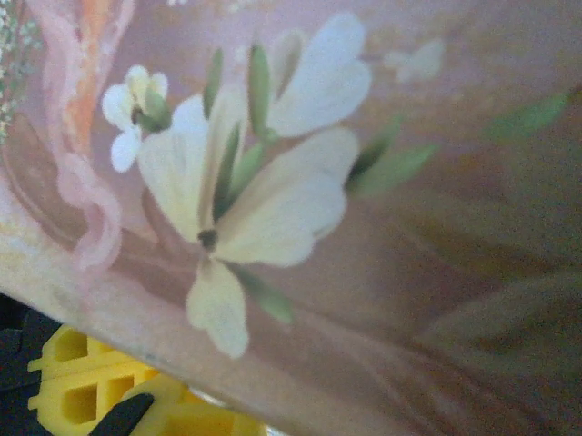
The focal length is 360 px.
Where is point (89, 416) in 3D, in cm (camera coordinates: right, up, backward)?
(-6.3, -6.2, -10.9)

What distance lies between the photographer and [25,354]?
114 millimetres

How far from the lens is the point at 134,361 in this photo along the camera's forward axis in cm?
11.4

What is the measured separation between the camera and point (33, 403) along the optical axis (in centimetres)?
10.8

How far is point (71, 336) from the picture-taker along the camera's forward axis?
11.9 centimetres

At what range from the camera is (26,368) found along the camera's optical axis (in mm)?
111

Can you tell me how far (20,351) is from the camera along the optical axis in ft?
0.37

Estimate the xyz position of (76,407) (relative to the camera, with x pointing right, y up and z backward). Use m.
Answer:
(-0.067, -0.059, -0.109)

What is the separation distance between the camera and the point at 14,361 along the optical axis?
0.11 metres

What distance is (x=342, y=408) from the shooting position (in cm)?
5.9

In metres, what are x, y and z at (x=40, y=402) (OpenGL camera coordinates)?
(-0.077, -0.056, -0.108)

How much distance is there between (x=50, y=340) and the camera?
0.12 m

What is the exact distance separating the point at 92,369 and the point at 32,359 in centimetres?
2.0
